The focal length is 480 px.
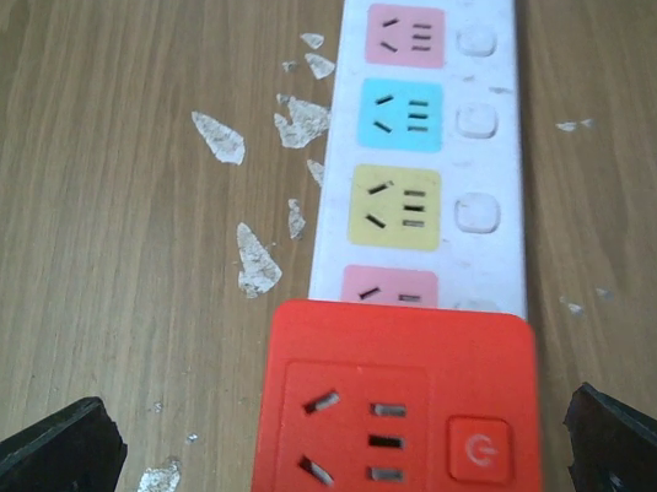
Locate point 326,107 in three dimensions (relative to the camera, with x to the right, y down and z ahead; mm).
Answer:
(-1, -67, 236)

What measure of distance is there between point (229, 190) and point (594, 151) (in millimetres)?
173

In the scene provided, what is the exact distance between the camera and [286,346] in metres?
0.105

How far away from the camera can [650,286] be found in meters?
0.201

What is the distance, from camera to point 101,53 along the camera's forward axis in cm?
24.9

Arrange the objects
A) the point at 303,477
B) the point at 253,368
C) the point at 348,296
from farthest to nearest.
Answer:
the point at 253,368, the point at 348,296, the point at 303,477

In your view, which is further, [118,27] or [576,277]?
[118,27]

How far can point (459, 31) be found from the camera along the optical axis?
0.212m

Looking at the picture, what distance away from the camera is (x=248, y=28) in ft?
0.834

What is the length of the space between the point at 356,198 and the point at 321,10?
0.132 meters

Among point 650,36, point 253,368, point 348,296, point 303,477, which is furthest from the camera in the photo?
point 650,36

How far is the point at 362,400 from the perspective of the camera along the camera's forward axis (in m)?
0.101

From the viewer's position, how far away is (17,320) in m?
0.199

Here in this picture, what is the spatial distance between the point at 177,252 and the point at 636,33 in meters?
0.260

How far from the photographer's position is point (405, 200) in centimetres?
18.3

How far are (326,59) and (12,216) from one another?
16.5 cm

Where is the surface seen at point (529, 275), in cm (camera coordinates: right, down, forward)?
(8.6, 1.3, 20.3)

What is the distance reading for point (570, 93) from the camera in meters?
0.237

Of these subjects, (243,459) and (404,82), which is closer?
(243,459)

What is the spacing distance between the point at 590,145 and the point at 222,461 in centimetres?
21.5

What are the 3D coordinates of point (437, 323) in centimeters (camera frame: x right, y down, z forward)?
(2.4, 1.7, 10.6)

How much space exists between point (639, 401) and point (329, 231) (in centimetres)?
14.0

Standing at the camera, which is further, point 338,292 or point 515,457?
point 338,292
